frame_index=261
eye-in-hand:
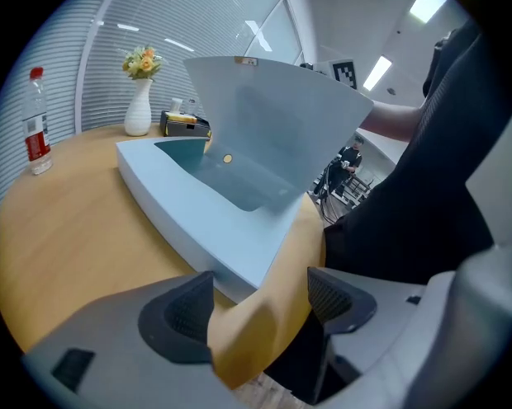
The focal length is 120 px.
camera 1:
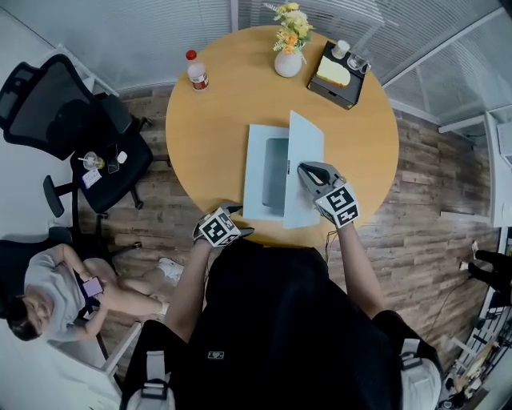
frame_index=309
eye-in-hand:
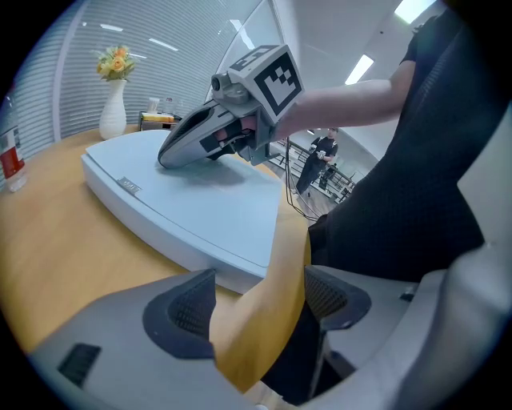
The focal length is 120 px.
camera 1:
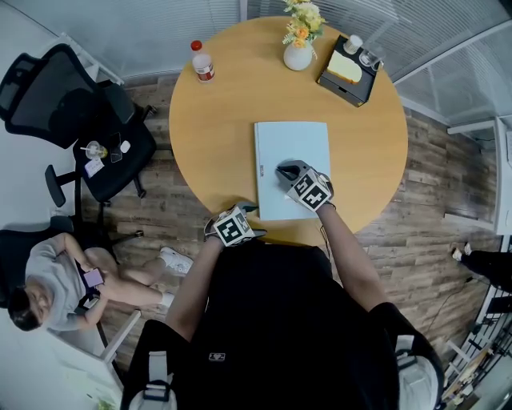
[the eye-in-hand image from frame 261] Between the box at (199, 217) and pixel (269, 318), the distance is 131mm.
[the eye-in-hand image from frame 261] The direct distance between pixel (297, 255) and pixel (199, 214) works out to 176mm.
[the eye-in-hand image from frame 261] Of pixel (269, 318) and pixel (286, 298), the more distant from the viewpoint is pixel (286, 298).
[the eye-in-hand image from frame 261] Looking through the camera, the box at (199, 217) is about 97mm away.
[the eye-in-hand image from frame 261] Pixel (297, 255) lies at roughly 200mm from the camera.
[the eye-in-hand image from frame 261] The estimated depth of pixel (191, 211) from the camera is 97mm.
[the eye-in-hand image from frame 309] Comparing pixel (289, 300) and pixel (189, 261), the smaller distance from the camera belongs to pixel (189, 261).
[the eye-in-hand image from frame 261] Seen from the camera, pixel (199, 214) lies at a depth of 98mm.
